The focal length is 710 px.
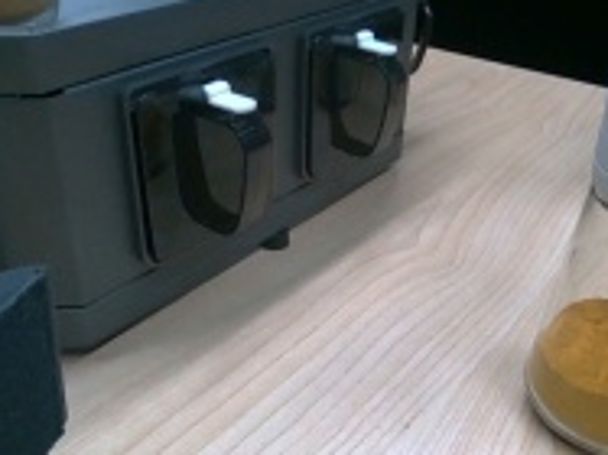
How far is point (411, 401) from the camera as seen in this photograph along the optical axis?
0.285m

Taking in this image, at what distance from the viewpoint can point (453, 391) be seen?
0.291 meters

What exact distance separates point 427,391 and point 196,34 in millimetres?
178

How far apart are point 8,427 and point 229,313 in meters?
0.252

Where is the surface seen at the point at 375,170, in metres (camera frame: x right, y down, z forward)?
(0.048, -0.038, 0.471)

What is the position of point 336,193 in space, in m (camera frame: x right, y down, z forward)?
(0.020, -0.021, 0.435)

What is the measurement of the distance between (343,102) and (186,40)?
0.112 meters

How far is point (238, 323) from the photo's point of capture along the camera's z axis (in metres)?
0.327

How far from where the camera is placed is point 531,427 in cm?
27.4

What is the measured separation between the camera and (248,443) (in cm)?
26.0

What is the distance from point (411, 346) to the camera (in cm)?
31.7

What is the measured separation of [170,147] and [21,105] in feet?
0.222

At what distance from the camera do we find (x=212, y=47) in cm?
30.9

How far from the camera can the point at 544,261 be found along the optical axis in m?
0.391

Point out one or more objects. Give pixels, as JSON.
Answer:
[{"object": "rack", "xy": [115, 151]}]
